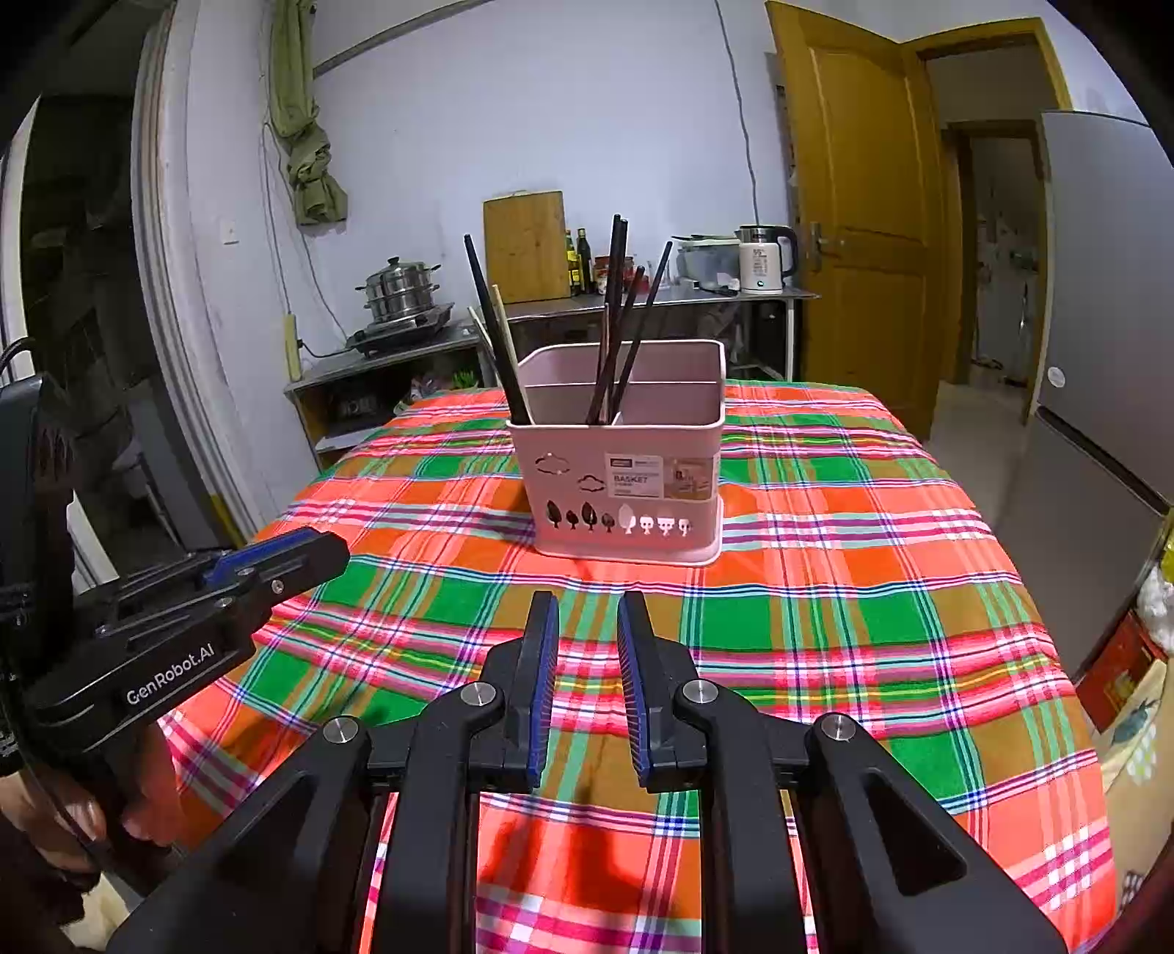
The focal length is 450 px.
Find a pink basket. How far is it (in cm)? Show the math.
Position in the image: (629, 492)
Edges: (516, 452), (720, 452)
Apparent size = 720 − 516 = 204 px
Physical size ≈ 13.9 cm
Distance = focal length × physical size ÷ apparent size = 450 × 13.9 ÷ 204 = 30.7 cm
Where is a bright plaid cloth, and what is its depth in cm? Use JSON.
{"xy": [862, 591], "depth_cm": 26.3}
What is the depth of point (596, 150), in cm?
139.9
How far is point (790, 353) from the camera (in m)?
1.43
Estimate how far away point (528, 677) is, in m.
0.09
